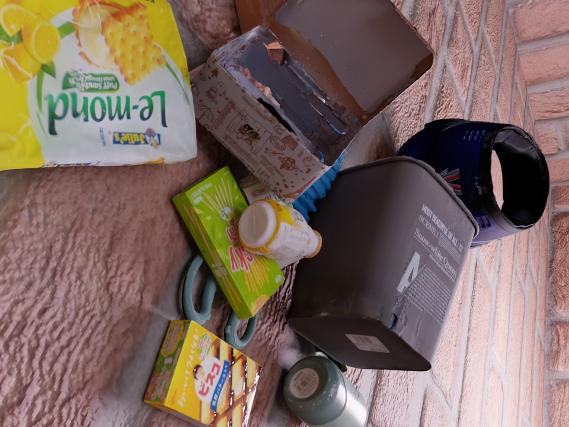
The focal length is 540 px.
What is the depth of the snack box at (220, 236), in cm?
61.6
